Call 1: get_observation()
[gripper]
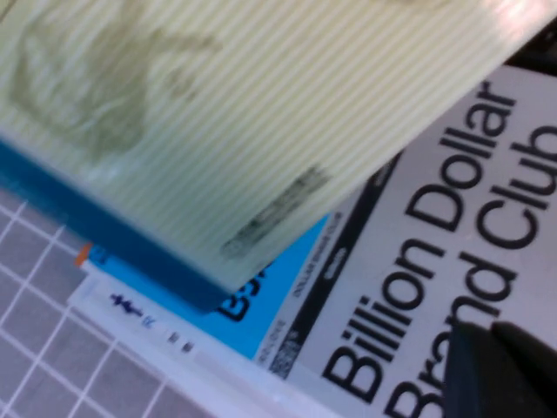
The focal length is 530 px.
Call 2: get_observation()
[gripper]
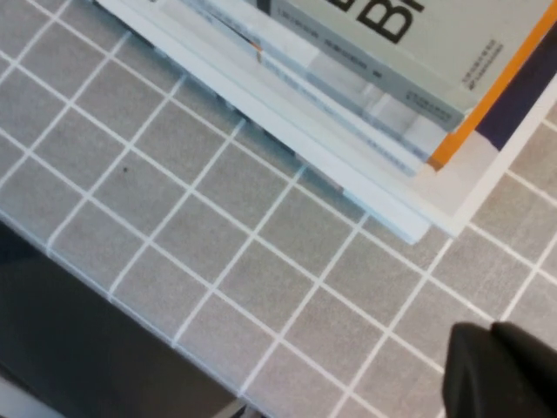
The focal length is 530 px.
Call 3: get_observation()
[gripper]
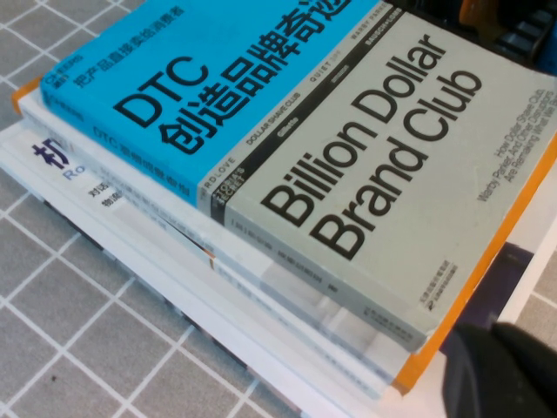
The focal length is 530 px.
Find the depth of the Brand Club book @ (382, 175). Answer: 26 centimeters
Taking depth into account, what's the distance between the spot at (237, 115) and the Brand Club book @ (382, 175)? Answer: 8 centimeters
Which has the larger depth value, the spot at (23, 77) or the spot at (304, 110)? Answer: the spot at (23, 77)
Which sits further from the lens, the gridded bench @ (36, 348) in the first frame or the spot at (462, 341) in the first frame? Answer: the gridded bench @ (36, 348) in the first frame
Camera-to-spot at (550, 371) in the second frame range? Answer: 9 centimeters
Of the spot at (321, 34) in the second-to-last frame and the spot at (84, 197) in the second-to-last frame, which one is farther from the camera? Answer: the spot at (84, 197) in the second-to-last frame
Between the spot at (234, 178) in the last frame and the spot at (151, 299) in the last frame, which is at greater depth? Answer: the spot at (151, 299) in the last frame
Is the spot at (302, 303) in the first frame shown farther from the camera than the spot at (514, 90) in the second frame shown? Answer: no
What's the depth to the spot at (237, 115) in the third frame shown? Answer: 27 centimeters
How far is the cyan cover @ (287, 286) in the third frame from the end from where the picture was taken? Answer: 24 centimeters
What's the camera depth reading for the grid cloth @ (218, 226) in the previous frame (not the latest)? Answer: 32 centimeters
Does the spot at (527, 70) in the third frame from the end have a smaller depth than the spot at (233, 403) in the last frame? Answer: yes
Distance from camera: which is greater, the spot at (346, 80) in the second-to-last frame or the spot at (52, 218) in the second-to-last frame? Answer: the spot at (52, 218) in the second-to-last frame
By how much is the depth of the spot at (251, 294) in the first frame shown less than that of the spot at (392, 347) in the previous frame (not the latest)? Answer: 6 centimeters
